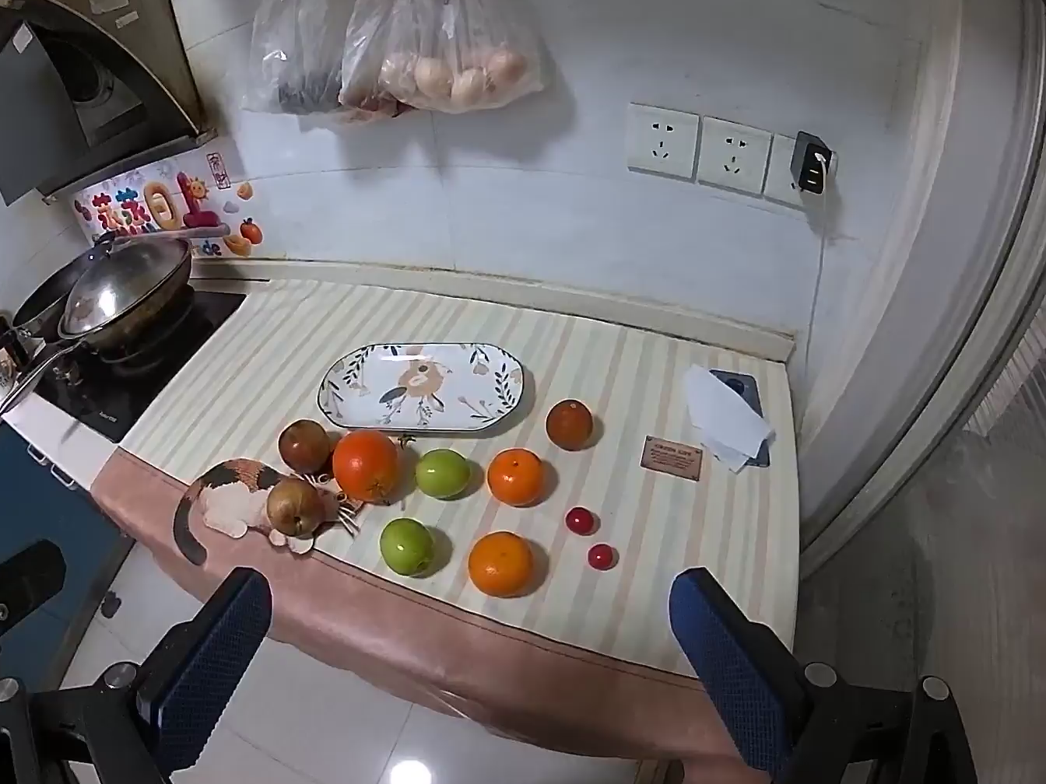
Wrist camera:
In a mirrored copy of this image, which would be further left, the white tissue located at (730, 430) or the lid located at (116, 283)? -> the white tissue
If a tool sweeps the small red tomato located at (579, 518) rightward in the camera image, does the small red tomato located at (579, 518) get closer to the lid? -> no
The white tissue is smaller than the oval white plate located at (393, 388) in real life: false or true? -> true
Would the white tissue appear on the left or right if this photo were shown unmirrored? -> right
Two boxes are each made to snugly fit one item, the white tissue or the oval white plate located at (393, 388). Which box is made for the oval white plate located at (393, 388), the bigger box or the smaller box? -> the bigger box
